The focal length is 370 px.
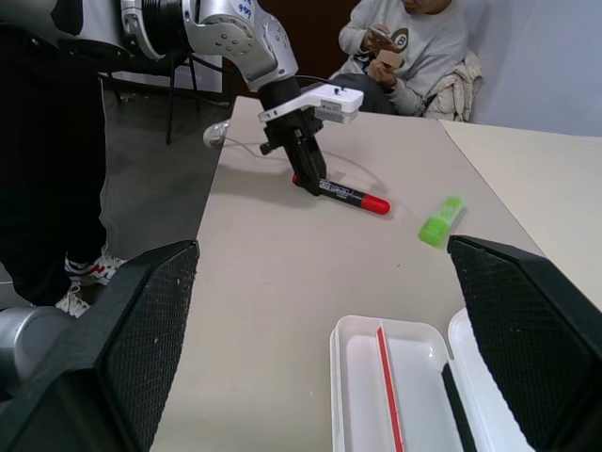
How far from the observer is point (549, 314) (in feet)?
0.214

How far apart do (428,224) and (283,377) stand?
0.838 feet

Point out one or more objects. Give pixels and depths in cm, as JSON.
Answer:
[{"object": "marker", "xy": [343, 195], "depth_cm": 46.0}]

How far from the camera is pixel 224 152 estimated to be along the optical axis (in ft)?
1.799

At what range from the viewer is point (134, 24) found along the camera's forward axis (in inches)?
12.37

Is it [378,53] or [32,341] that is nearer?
[32,341]

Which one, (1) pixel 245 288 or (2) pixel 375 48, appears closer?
(1) pixel 245 288

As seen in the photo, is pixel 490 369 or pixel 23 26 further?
pixel 23 26

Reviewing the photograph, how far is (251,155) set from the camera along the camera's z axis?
0.545 meters

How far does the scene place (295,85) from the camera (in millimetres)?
400

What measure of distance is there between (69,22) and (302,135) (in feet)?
0.763

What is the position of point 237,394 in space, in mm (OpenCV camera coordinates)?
(-42, 123, 269)

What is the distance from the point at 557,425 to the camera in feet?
0.209

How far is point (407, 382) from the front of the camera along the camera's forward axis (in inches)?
11.18

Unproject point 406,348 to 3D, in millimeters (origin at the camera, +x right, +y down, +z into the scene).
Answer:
(93, 103, 308)

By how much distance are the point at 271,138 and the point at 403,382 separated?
28.8 centimetres

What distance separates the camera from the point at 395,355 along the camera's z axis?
0.990ft

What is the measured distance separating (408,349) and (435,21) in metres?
1.086
